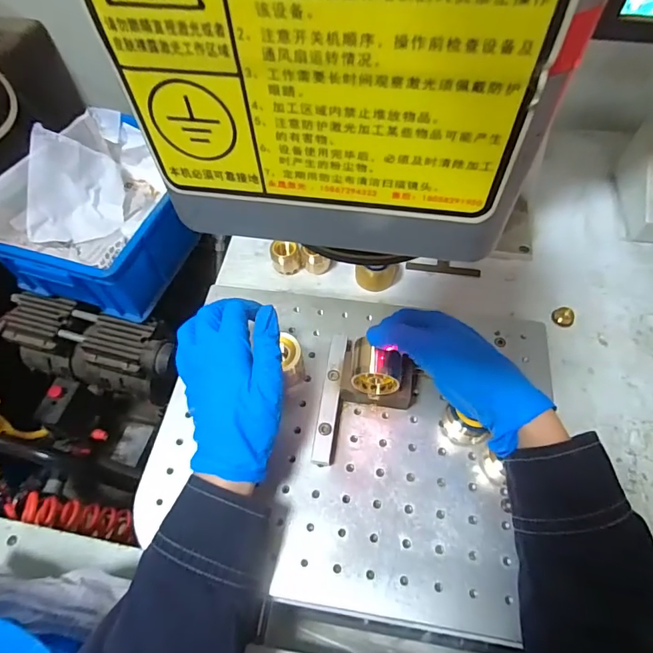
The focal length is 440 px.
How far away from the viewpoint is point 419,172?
0.102 m

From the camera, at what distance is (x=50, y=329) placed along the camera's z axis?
2.436ft

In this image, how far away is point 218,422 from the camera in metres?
0.316

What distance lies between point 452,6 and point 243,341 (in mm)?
281

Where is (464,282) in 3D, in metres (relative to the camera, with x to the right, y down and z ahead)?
(0.146, -0.046, 0.470)

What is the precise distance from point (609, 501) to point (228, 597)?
245 mm

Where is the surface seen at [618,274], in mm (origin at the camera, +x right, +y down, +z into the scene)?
(310, -55, 470)

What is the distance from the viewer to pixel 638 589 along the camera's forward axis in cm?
27.6

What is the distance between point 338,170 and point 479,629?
13.22 inches

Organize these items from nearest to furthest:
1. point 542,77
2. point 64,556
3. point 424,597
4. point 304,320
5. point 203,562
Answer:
1. point 542,77
2. point 203,562
3. point 424,597
4. point 304,320
5. point 64,556

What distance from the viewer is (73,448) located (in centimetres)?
75.3

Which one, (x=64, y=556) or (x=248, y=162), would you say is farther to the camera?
(x=64, y=556)

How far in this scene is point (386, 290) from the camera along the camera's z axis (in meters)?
0.467

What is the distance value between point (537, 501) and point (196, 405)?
24.4 centimetres

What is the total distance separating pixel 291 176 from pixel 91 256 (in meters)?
0.708

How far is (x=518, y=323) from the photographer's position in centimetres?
44.0

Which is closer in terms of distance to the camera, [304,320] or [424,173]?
[424,173]

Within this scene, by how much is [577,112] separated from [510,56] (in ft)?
2.708

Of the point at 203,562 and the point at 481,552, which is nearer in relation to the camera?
the point at 203,562

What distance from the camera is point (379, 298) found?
18.26 inches

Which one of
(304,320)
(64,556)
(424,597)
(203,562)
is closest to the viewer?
(203,562)

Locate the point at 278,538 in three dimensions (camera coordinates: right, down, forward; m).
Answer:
(-0.037, 0.163, 0.340)

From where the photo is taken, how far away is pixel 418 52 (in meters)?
0.079
